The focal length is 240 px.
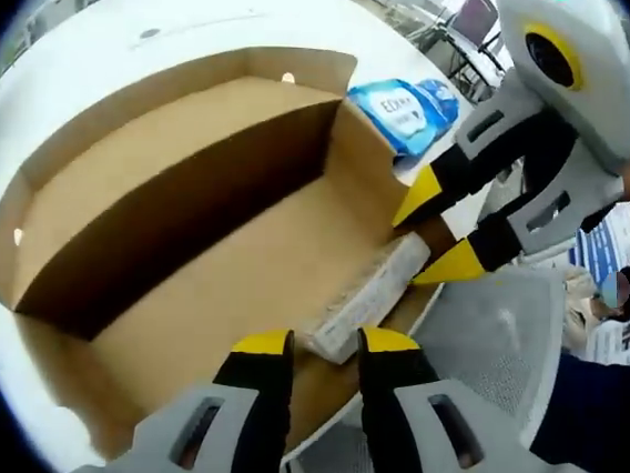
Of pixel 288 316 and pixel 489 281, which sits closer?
pixel 288 316

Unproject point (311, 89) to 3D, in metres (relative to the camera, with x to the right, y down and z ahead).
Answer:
(-0.005, -0.128, 0.175)

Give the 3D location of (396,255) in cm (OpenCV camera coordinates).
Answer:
(6.0, 1.5, 16.5)

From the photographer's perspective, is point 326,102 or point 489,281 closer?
point 326,102

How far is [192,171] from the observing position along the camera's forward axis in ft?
0.388

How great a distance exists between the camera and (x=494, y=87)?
1.489ft

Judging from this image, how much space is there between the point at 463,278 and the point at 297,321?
0.132m

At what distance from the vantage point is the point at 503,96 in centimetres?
7.7

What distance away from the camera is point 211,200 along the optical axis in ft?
0.508

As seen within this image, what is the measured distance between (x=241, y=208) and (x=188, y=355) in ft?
0.432

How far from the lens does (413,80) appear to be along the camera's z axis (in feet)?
1.298

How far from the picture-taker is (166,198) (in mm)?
117

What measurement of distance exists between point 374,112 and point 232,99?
0.547ft

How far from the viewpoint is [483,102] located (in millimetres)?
90

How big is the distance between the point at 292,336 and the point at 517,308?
0.839ft

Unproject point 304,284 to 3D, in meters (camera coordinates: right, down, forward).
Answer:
(-0.009, 0.041, 0.195)

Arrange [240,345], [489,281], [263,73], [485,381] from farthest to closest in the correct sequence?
[489,281]
[263,73]
[485,381]
[240,345]

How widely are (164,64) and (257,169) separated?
0.809 feet

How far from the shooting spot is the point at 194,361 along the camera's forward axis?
14.6cm

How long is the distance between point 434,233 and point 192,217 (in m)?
0.184

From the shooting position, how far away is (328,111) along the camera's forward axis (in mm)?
164

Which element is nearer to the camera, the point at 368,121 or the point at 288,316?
the point at 368,121

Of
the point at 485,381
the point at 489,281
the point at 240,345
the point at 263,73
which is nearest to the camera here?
the point at 240,345
